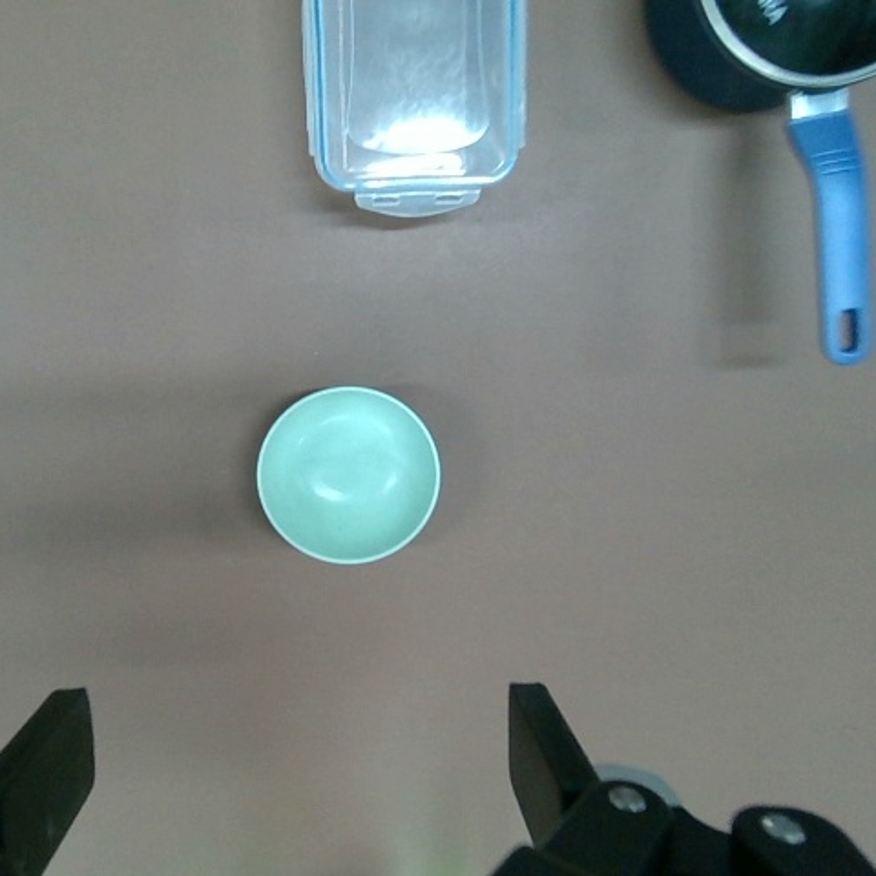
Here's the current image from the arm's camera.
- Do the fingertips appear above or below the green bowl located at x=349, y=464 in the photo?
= below
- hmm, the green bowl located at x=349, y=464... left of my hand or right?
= right
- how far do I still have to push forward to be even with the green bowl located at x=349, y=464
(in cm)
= 39.9
